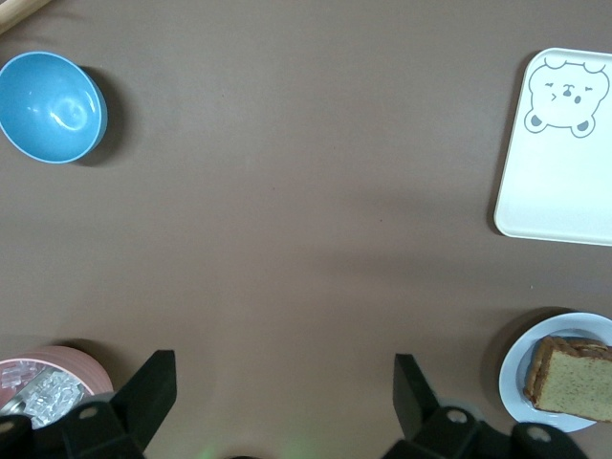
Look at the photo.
Query: What is the distance between the camera and the spot at column 64, row 439 (cm)? Digits only.
Result: 9.5
Query: What's the camera's distance to the spot at column 462, row 187 (cm)? Digits only.
Result: 55.2
Query: Measure the spot at column 462, row 187 to the spot at column 319, row 379, straight line. (Unit: cm) Digits only.
Result: 38.3
Query: Guess how far the spot at column 319, row 379 is from the lens. (Unit: cm) Digits only.
Result: 62.0
Query: So how far away from us is the spot at column 450, row 20 in this picture (cm)? Digits only.
Result: 49.9
Query: Check: the spot at column 563, row 339 nearer than 24 cm to camera? Yes or no?
Result: No.
Query: Range to the spot at column 494, row 251 (cm)? Digits only.
Result: 57.6
